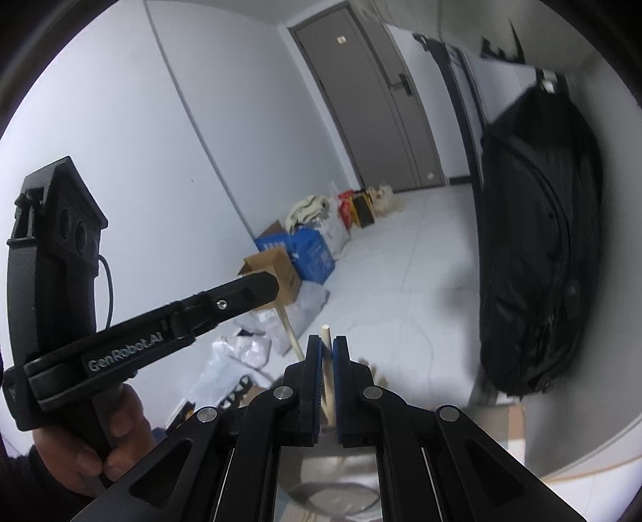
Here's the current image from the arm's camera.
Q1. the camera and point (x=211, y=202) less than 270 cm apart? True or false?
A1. True.

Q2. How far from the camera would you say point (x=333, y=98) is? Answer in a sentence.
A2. From where the picture was taken, point (x=333, y=98) is about 188.8 cm away.

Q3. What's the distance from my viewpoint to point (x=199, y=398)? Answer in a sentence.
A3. The depth of point (x=199, y=398) is 83.2 cm.

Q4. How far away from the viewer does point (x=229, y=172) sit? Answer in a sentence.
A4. In this image, the depth of point (x=229, y=172) is roughly 120.2 cm.

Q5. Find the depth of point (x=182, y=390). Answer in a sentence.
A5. Measured from the camera, point (x=182, y=390) is 91.0 cm away.

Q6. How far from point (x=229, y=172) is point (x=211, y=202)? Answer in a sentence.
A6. The distance separating point (x=211, y=202) and point (x=229, y=172) is roughly 22.4 cm.

